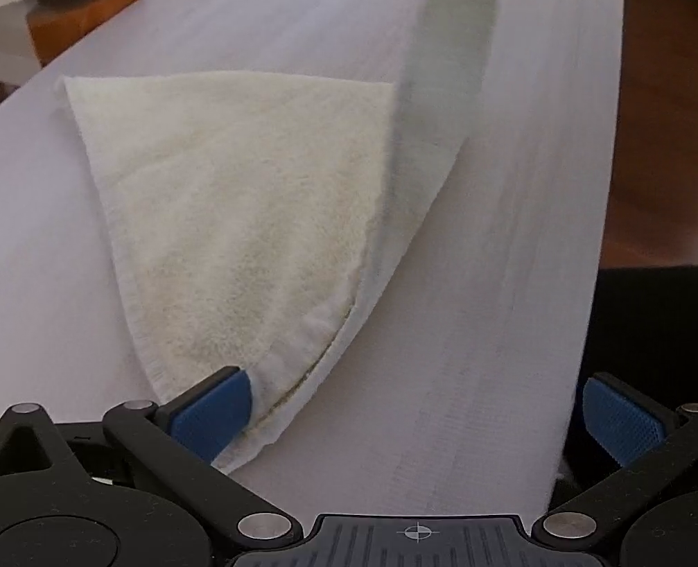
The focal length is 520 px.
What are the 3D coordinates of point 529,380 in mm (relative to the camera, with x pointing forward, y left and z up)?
(162, -59, -33)

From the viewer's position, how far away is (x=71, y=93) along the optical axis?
29.1 centimetres

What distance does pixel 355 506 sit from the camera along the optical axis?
14.2 centimetres

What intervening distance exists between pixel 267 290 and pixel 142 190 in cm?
8.9

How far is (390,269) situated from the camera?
19.2cm

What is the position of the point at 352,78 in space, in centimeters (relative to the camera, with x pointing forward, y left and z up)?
(27.0, 0.0, 11.2)

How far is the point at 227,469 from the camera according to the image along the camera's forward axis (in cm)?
15.0

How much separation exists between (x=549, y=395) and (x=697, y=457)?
0.289 feet

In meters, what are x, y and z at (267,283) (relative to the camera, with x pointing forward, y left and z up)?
(0.191, 0.030, 0.000)

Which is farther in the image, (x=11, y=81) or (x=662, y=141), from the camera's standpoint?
(x=662, y=141)

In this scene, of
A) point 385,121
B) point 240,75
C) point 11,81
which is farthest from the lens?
point 11,81

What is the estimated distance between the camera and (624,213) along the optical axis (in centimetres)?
111.3

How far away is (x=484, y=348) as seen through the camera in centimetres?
17.0

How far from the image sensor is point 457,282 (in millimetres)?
186

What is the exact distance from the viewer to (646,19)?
5.846 feet

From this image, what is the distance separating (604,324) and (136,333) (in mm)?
314

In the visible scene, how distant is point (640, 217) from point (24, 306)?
4.118ft

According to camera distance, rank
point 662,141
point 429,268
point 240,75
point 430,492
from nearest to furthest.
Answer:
point 430,492 < point 429,268 < point 240,75 < point 662,141

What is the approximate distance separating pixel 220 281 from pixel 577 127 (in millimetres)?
188

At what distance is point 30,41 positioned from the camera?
1.218 feet

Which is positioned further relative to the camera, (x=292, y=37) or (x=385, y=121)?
(x=292, y=37)

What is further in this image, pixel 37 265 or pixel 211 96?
pixel 211 96

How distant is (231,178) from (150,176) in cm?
4.3
